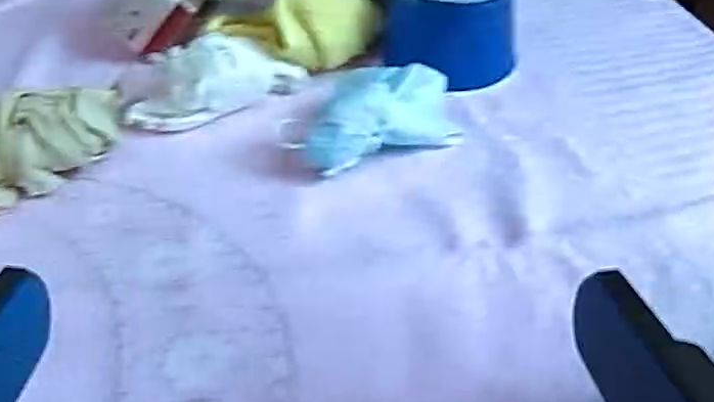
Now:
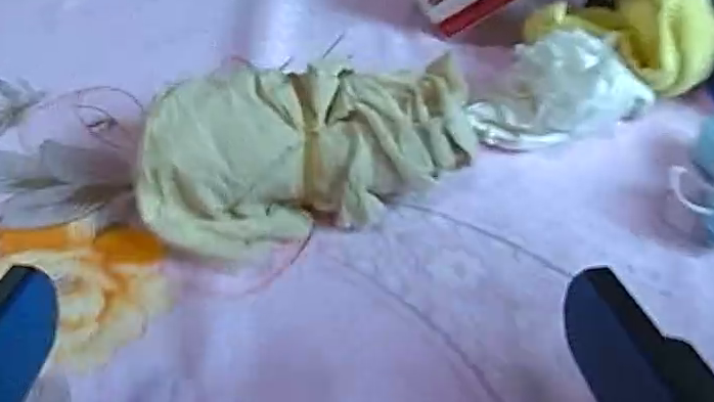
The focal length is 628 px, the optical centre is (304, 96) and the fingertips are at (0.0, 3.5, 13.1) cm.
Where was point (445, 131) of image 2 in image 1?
[80, 120]
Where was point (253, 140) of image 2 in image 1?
out of view
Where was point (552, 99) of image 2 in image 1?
[181, 88]
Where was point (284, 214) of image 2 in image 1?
out of view
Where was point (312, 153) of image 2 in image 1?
out of view
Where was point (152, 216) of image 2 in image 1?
out of view
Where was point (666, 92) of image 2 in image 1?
[319, 65]
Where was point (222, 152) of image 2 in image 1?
out of view
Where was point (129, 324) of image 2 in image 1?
out of view
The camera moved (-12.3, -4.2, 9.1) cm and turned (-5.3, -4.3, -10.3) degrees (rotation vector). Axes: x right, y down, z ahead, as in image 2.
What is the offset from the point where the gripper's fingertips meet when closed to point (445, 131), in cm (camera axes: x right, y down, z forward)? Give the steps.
In image 1: (80, 120)
Lens distortion: small
Corrected for the turn = (80, 120) rotated by (5.3, 4.3, 10.3) degrees = (135, 27)
Shift in x = 135 - 445 = -310 px
Pixels from centre = 135 - 304 = -169 px
Depth = (focal length * move right - pixels from centre * move ahead) / shift = (628 * (-12.3) - (-169) * 9.1) / (-310) = (-7724.4 - (-1537.9)) / (-310) = -6186.5 / (-310) = 20.0 cm
Right of the camera = (x - centre x) * depth / focal length = (445 - 304) * 20.0 / 628 = 4.5 cm
Down from the camera = (y - centre y) * depth / focal length = (131 - 96) * 20.0 / 628 = 1.1 cm
From the fingertips = (right, down, depth) - fingertips = (4.5, 1.1, 20.0) - (0.0, 3.5, 13.1) = (4.5, -2.4, 6.9) cm
Would the fingertips close on that exact spot? no
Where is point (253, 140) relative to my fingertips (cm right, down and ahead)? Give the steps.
In image 1: out of view, so can't triangulate
Depth ≈ 18.3 cm
Right of the camera = (x - centre x) * depth / focal length = (253 - 304) * 18.3 / 628 = -1.5 cm
Down from the camera = (y - centre y) * depth / focal length = (140 - 96) * 18.3 / 628 = 1.3 cm
From the fingertips = (right, down, depth) - fingertips = (-1.5, 1.3, 18.3) - (0.0, 3.5, 13.1) = (-1.5, -2.2, 5.2) cm
Would the fingertips close on that exact spot? no
